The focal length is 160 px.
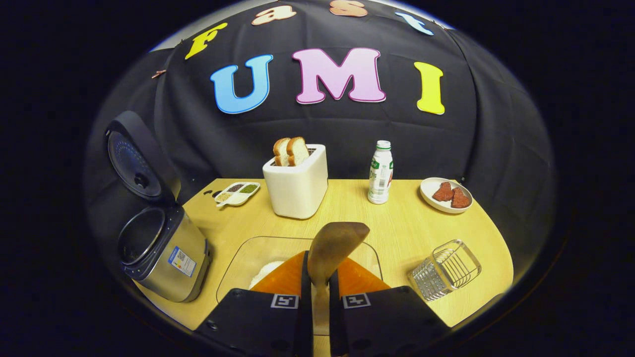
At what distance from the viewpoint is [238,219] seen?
42.8 cm

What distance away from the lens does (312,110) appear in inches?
23.18

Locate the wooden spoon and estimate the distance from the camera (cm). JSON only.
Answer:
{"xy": [331, 246], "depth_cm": 8.7}

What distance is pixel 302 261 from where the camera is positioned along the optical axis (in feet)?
0.38

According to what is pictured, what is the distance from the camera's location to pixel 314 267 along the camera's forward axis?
9.2 cm

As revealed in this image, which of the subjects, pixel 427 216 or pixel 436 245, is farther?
pixel 427 216

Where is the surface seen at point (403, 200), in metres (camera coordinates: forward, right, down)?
(0.467, 0.278, 0.066)

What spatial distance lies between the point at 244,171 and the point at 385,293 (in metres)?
0.79

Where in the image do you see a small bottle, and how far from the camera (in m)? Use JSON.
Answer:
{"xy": [380, 172], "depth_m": 0.417}

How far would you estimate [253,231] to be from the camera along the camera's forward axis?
1.260 ft

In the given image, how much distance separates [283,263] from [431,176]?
85.7cm

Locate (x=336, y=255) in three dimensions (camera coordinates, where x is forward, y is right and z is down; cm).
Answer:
(8.8, 1.1, 5.0)

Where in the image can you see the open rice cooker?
[158,248]

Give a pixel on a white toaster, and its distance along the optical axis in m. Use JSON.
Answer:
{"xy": [296, 181], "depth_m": 0.368}

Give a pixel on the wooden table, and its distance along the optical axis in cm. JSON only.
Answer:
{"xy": [397, 223], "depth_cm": 37.7}

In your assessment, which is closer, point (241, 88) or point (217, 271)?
point (217, 271)

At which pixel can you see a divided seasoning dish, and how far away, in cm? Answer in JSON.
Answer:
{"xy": [237, 192], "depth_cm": 55.0}

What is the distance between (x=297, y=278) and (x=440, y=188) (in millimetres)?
599

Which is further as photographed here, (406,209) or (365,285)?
(406,209)

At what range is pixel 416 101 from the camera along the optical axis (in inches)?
20.37

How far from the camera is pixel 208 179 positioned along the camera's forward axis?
0.71m

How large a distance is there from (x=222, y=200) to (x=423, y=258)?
63.5cm

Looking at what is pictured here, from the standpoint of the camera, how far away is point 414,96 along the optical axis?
0.51 meters
